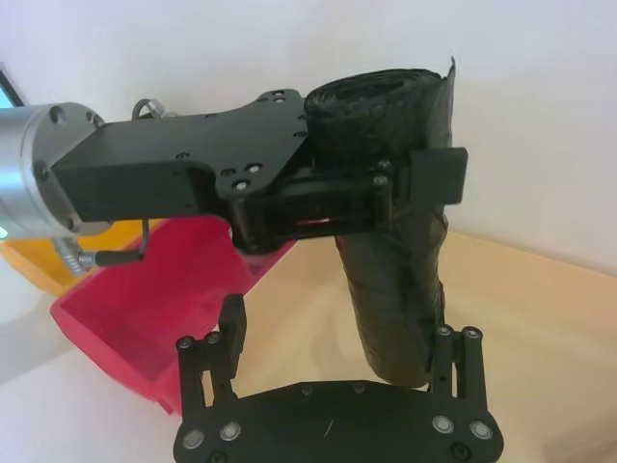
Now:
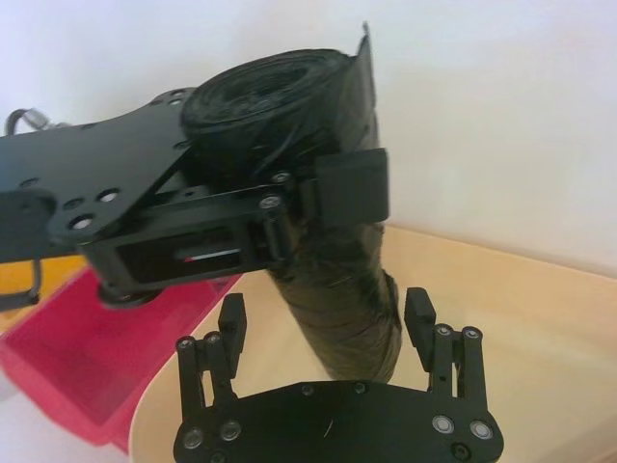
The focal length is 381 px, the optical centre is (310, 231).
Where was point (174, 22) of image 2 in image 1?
[232, 24]
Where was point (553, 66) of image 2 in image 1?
[587, 85]
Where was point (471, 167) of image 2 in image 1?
[502, 173]
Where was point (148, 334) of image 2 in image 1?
[184, 310]
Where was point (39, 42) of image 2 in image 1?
[99, 34]
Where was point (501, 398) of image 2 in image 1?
[515, 389]
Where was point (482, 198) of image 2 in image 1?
[510, 202]
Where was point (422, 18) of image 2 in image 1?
[469, 36]
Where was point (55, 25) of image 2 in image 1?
[118, 20]
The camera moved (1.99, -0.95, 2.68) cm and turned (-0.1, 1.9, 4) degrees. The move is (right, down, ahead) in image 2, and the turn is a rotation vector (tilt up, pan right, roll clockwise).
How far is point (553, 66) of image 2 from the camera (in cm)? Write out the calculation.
In image 1: (587, 85)
Lens distortion: small
Corrected for the turn = (587, 85) rotated by (0.1, -1.9, -4) degrees = (558, 69)
Disparity in x = 558 - 553 = 5 px, too small to triangulate
Depth by eye ~ 19.4 cm
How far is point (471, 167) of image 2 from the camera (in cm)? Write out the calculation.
In image 1: (502, 173)
Lens distortion: small
Corrected for the turn = (502, 173) rotated by (0.1, -1.9, -4) degrees = (482, 161)
Disparity in x = 482 - 471 = 11 px
Pixels from centre = 482 - 310 = 172 px
Depth = (focal length * move right - pixels from centre * move ahead) / disparity = (381 * 1.99 - 172 * 2.68) / 11 = (758.19 - 460.96) / 11 = 297.23 / 11 = 27.0 cm
